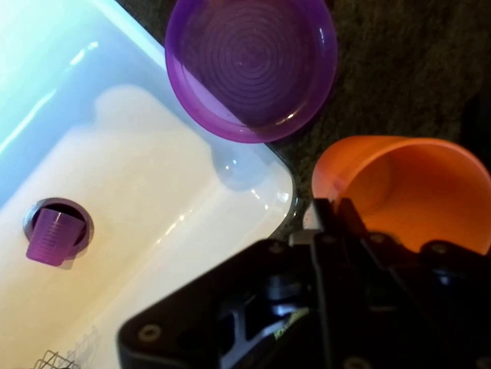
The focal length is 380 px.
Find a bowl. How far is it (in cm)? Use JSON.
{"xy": [252, 66], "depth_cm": 42.4}
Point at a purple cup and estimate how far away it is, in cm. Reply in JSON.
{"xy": [55, 238], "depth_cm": 65.2}
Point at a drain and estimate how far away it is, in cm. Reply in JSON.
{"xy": [72, 209], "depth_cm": 65.8}
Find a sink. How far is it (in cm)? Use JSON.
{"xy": [137, 163], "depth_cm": 65.0}
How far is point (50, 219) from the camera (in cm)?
64.3
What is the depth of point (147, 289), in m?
0.68
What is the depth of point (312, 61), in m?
0.43
